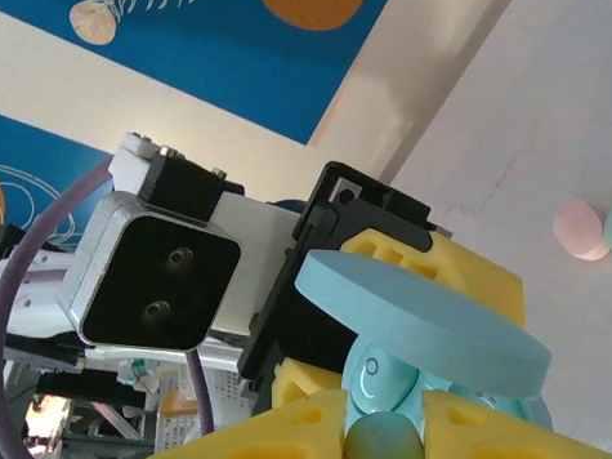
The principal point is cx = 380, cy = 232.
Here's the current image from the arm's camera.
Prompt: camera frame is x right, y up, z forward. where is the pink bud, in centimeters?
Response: (17.2, 0.2, 43.9)

